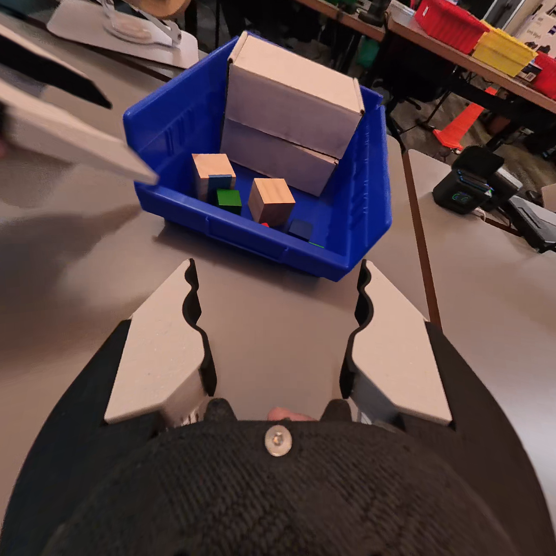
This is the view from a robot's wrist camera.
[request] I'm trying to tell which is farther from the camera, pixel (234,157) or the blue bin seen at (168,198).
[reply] Pixel (234,157).
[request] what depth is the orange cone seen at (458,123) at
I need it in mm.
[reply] Roughly 2504 millimetres.
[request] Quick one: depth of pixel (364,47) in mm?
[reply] Roughly 1534 millimetres.
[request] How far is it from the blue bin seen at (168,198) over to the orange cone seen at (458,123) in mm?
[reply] Roughly 3458 millimetres.
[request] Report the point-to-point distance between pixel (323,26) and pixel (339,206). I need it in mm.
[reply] Roughly 1525 millimetres.
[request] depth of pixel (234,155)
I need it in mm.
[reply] Roughly 319 millimetres.
